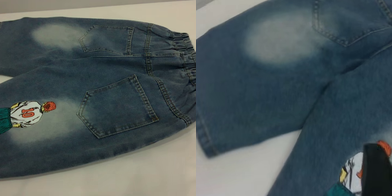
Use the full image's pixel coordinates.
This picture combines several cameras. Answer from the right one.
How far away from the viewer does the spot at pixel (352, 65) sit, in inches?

Estimated at 17.4 in.

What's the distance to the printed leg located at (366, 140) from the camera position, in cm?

It's roughly 39.0 cm from the lens.

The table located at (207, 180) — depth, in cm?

39.1 cm.

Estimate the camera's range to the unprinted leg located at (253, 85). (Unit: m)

Around 0.438 m.

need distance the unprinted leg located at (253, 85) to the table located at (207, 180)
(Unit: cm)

They're about 15.1 cm apart.

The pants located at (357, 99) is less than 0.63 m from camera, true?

Yes.

